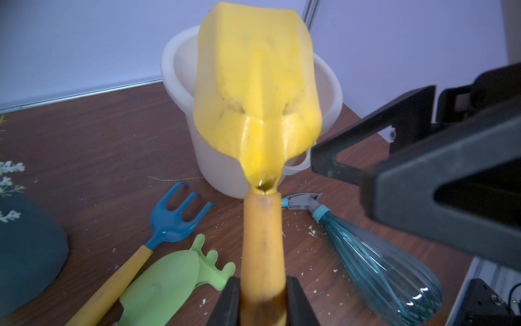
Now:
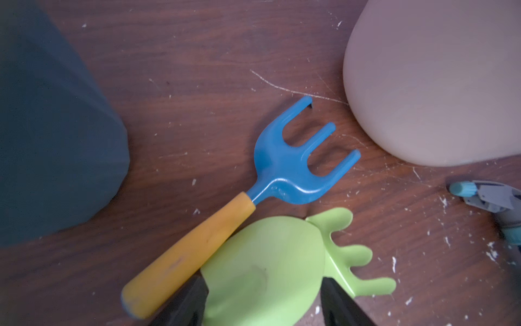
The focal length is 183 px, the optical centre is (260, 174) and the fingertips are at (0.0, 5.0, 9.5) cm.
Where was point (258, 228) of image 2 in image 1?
[157, 262]
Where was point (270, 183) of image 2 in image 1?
[160, 235]
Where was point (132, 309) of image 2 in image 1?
out of view
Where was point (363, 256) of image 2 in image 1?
[214, 256]
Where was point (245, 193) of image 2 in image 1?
[144, 245]
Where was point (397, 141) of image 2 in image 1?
[232, 190]
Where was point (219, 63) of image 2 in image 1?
[127, 178]
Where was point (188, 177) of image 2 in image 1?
[110, 248]
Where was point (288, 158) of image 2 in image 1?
[169, 218]
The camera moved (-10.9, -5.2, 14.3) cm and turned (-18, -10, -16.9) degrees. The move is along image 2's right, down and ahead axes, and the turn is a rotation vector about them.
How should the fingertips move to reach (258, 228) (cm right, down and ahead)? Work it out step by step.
Match in image 1: (157, 262)
Lens distortion: small
Without the rotation = (157, 262) rotated by (18, 10, 16.9) degrees = (191, 171)
Disparity in x = 191 - 258 = -67 px
Pixels from centre = 191 - 260 = -69 px
Depth = (focal length · move right - pixels from centre · move ahead) / disparity = (183 · (-10.9) - (-69) · 14.3) / (-67) = (-1994.7 - (-986.7)) / (-67) = -1008 / (-67) = 15.0 cm
Right of the camera ≈ -0.2 cm
Down from the camera ≈ 4.0 cm
From the fingertips = (right, down, depth) - fingertips = (-0.2, 4.0, 15.0) - (0.0, 5.0, 9.5) = (-0.2, -1.0, 5.5) cm
Between the fingers? no
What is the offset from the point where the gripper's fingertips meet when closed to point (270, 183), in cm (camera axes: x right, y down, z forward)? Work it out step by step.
Match in image 1: (160, 235)
Lens distortion: small
Without the rotation = (160, 235) rotated by (18, 10, 16.9) degrees = (196, 150)
Disparity in x = 196 - 270 = -74 px
Pixels from centre = 196 - 260 = -64 px
Depth = (focal length · move right - pixels from centre · move ahead) / disparity = (183 · (-10.9) - (-64) · 14.3) / (-74) = (-1994.7 - (-915.2)) / (-74) = -1079.5 / (-74) = 14.6 cm
Right of the camera = (x - centre x) · depth / focal length = (270 - 260) · 14.6 / 183 = 0.8 cm
Down from the camera = (y - centre y) · depth / focal length = (183 - 174) · 14.6 / 183 = 0.7 cm
From the fingertips = (right, down, depth) - fingertips = (0.8, 0.7, 14.6) - (0.0, 5.0, 9.5) = (0.8, -4.3, 5.1) cm
Between the fingers? no
